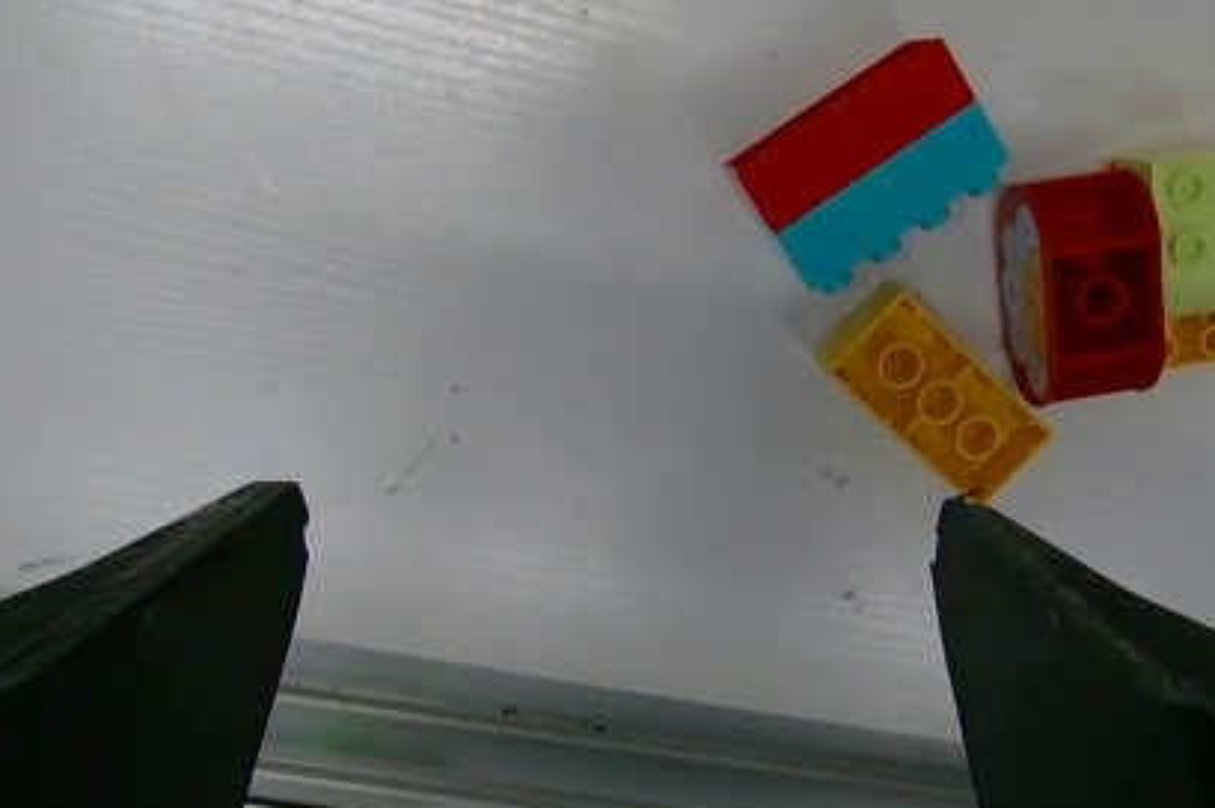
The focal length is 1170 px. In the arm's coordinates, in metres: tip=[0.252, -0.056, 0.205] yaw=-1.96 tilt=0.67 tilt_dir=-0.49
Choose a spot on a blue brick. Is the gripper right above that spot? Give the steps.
Blue brick: pixel (860, 227)
Spot straight below the gripper: (588, 299)
Error right in the picture: about 0.071 m
Error up in the picture: about 0.024 m
Picture right, in the arm's axes = (cos(yaw), sin(yaw)) = (cos(-1.96), sin(-1.96)) = (-0.379, -0.925)
Picture up, in the arm's axes = (-sin(yaw), cos(yaw)) = (0.925, -0.379)
Move = error right * picture right + error up * picture up = 0.071 * (-0.379, -0.925) + 0.024 * (0.925, -0.379) = (-0.005, -0.075) m
Goal = tip + move = (0.252, -0.056) + (-0.005, -0.075) = (0.247, -0.131) m
Distance to move = sqrt((-0.005)^2 + (-0.075)^2) = 0.075 m
Lined up (within 0.02 m)? 0.075 >= 0.02, so no
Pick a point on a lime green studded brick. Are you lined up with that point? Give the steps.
Lime green studded brick: pixel (1210, 191)
Spot straight below the gripper: (588, 299)
Error right in the picture: about 0.163 m
Error up in the picture: about 0.034 m
Picture right, in the arm's axes = (cos(yaw), sin(yaw)) = (cos(-1.96), sin(-1.96)) = (-0.379, -0.925)
Picture up, in the arm's axes = (-sin(yaw), cos(yaw)) = (0.925, -0.379)
Move = error right * picture right + error up * picture up = 0.163 * (-0.379, -0.925) + 0.034 * (0.925, -0.379) = (-0.030, -0.164) m
Goal = tip + move = (0.252, -0.056) + (-0.030, -0.164) = (0.222, -0.220) m
Distance to move = sqrt((-0.030)^2 + (-0.164)^2) = 0.167 m
Lined up (within 0.02 m)? 0.167 >= 0.02, so no
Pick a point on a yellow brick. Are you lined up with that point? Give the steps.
Yellow brick: pixel (892, 354)
Spot straight below the gripper: (588, 299)
Error right in the picture: about 0.087 m
Error up in the picture: about -0.014 m
Picture right, in the arm's axes = (cos(yaw), sin(yaw)) = (cos(-1.96), sin(-1.96)) = (-0.379, -0.925)
Picture up, in the arm's axes = (-sin(yaw), cos(yaw)) = (0.925, -0.379)
Move = error right * picture right + error up * picture up = 0.087 * (-0.379, -0.925) + (-0.014) * (0.925, -0.379) = (-0.046, -0.075) m
Goal = tip + move = (0.252, -0.056) + (-0.046, -0.075) = (0.206, -0.131) m
Distance to move = sqrt((-0.046)^2 + (-0.075)^2) = 0.088 m
Lined up (within 0.02 m)? 0.088 >= 0.02, so no
